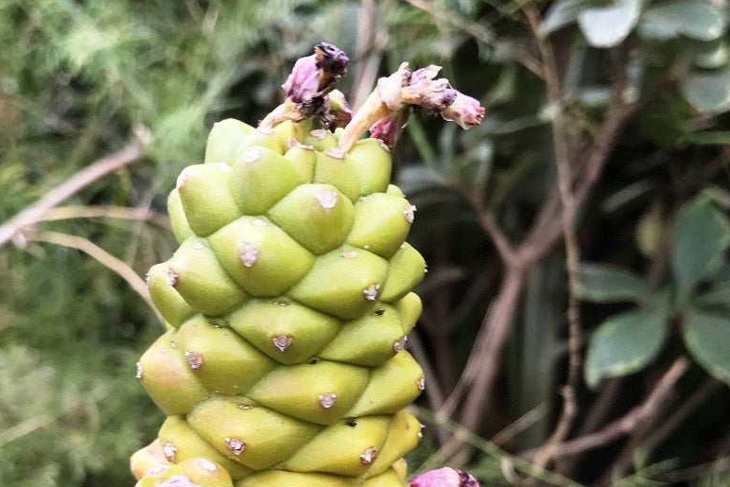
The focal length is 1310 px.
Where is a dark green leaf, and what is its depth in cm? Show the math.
Pixel: (698, 243)
Edge pixels: (682, 300), (710, 199)
Size in pixels = sqrt((710 - 682)^2 + (300 - 199)^2) = 105 px
True size: about 6.3 cm
Distance = focal length * true size / size in pixels = 1310 * 6.3 / 105 = 78.6 cm
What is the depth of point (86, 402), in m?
0.85
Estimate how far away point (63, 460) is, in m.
0.86
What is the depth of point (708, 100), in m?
0.72
